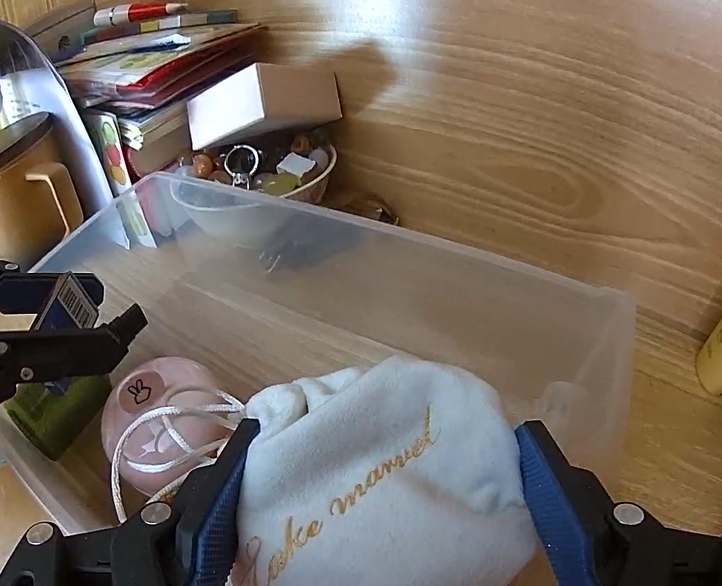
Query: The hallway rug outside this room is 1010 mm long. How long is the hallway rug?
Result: The hallway rug is 1010 mm long.
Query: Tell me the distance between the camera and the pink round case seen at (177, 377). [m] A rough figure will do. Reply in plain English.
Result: The pink round case seen at (177, 377) appears at a camera distance of 0.16 m.
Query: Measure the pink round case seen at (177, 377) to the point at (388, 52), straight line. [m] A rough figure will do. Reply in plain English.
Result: distance from the pink round case seen at (177, 377) to the point at (388, 52) is roughly 0.21 m
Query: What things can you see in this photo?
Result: A white drawstring pouch, a clear plastic bin, a round pink item, a green item, a mug, a bowl, a small box, a stack of books and papers, and gripper jaws
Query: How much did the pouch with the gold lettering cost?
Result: Can't tell from the photo
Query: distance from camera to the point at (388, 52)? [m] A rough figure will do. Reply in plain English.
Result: The distance from the camera to the point at (388, 52) is 0.23 m.
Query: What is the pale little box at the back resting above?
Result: A bowl of small stones and trinkets
